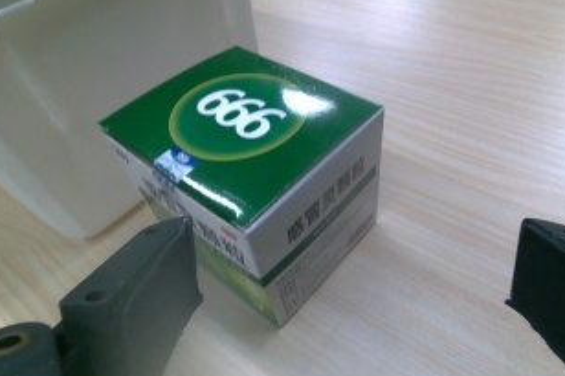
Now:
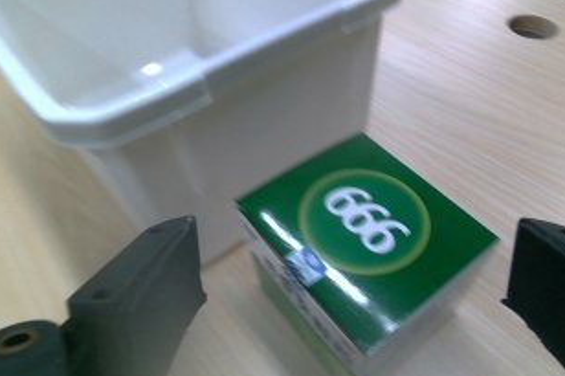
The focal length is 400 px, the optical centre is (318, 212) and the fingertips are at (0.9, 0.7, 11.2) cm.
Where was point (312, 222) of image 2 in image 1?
[183, 126]
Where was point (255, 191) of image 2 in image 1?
[121, 109]
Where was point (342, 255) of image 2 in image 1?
[214, 148]
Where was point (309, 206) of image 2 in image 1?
[179, 113]
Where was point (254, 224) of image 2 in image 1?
[121, 142]
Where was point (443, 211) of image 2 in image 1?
[320, 93]
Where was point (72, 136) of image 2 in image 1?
out of view
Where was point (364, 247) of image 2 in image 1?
[238, 136]
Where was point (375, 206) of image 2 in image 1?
[249, 100]
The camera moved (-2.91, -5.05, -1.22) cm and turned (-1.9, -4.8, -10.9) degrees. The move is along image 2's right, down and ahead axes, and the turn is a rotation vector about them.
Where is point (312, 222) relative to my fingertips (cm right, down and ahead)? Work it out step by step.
Match in image 1: (183, 126)
Lens distortion: small
Corrected for the turn = (183, 126) rotated by (1.9, 4.8, 10.9) degrees = (238, 94)
Shift in y = 94 − 222 = -128 px
Pixels from centre = 94 − 212 = -118 px
Depth = (focal length × move down − pixels from centre × move ahead) ÷ shift = (400 × (-5.05) − (-118) × (-1.22)) ÷ (-128) = (-2020 − 143.96) ÷ (-128) = -2163.96 ÷ (-128) = 16.9 cm
Right of the camera = (x − centre x) × depth ÷ focal length = (312 − 318) × 16.9 ÷ 400 = -0.3 cm
Down from the camera = (y − centre y) × depth ÷ focal length = (222 − 212) × 16.9 ÷ 400 = 0.4 cm
From the fingertips = (right, down, depth) − fingertips = (-0.3, 0.4, 16.9) − (0.9, 0.7, 11.2) = (-1.2, -0.3, 5.7) cm
Between the fingers? no
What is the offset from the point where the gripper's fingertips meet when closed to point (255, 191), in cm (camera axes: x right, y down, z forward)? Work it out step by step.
Match in image 1: (121, 109)
Lens distortion: small
Corrected for the turn = (121, 109) rotated by (1.9, 4.8, 10.9) degrees = (182, 67)
Shift in y = 67 − 191 = -124 px
Pixels from centre = 67 − 212 = -145 px
Depth = (focal length × move down − pixels from centre × move ahead) ÷ shift = (400 × (-5.05) − (-145) × (-1.22)) ÷ (-124) = (-2020 − 176.9) ÷ (-124) = -2196.9 ÷ (-124) = 17.7 cm
Right of the camera = (x − centre x) × depth ÷ focal length = (255 − 318) × 17.7 ÷ 400 = -2.8 cm
Down from the camera = (y − centre y) × depth ÷ focal length = (191 − 212) × 17.7 ÷ 400 = -0.9 cm
From the fingertips = (right, down, depth) − fingertips = (-2.8, -0.9, 17.7) − (0.9, 0.7, 11.2) = (-3.7, -1.6, 6.5) cm
Between the fingers? no
